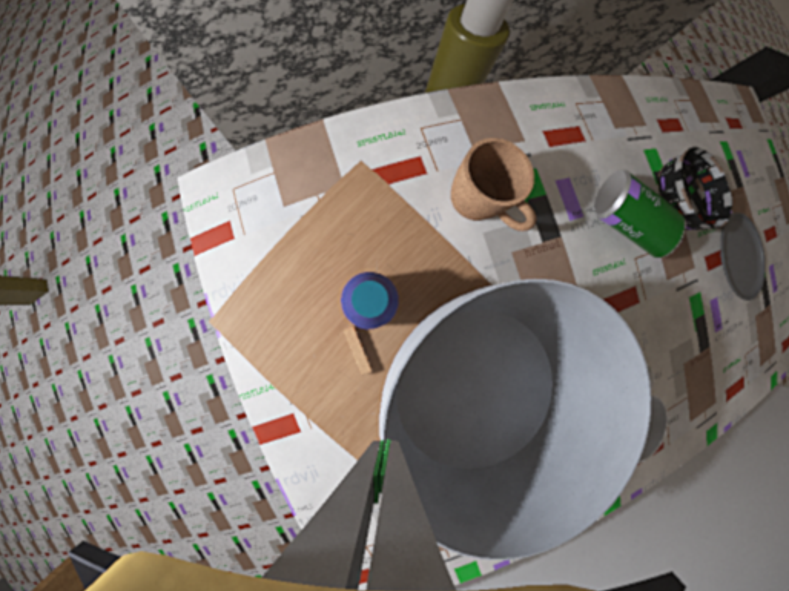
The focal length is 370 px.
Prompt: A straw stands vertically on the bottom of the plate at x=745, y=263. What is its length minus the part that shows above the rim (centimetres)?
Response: 1.1

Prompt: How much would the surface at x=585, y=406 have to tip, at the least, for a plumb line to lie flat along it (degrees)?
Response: 9

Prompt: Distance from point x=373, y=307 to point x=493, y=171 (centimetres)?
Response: 22.1

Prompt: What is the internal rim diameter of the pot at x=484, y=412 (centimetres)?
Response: 23.1

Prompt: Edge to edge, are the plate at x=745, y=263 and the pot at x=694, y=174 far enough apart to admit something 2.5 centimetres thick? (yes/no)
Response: Yes.

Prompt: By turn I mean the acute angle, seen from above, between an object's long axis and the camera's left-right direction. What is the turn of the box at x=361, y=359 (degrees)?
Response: 68

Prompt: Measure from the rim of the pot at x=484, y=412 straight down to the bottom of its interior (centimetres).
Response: 15.7

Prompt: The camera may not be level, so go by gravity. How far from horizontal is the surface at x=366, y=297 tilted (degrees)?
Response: 0

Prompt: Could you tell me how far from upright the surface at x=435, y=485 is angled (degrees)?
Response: 11

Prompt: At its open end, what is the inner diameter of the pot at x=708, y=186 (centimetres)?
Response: 12.4

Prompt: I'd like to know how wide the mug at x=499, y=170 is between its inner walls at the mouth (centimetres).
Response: 6.4

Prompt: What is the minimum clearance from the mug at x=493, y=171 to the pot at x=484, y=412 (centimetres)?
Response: 7.4

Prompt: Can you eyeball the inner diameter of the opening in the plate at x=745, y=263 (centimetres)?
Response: 14.9

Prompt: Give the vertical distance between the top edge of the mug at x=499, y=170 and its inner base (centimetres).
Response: 8.6

